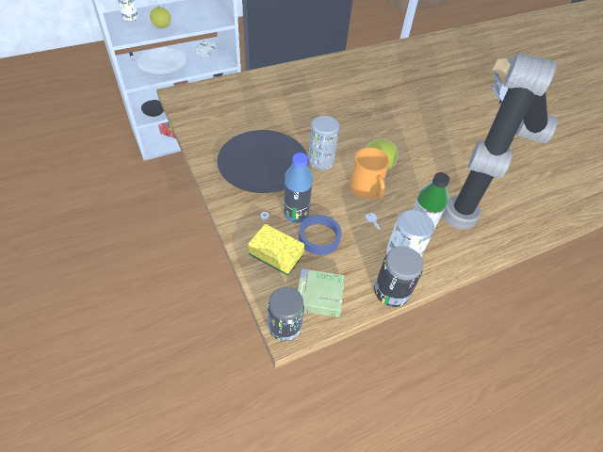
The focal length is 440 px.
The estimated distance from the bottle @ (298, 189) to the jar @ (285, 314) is twenty-eight centimetres.
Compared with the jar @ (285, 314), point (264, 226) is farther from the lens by nineteen centimetres.
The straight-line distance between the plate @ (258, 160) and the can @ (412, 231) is forty-four centimetres.
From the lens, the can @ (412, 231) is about eighty-five centimetres away.
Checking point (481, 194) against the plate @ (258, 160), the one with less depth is point (481, 194).
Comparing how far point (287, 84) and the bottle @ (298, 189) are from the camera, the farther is point (287, 84).
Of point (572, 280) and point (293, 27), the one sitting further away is point (293, 27).
